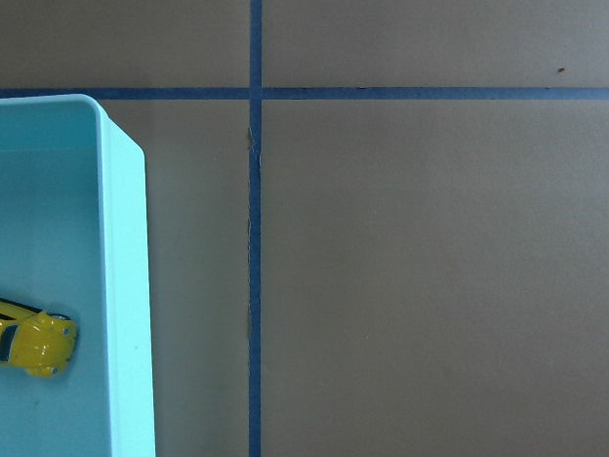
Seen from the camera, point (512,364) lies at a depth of 0.38 meters.
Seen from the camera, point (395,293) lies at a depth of 0.38 meters.
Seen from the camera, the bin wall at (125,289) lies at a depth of 0.31 meters.
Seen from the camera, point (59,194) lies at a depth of 0.37 meters.
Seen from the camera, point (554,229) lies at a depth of 0.38 meters.
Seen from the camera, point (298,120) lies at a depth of 0.38 meters.
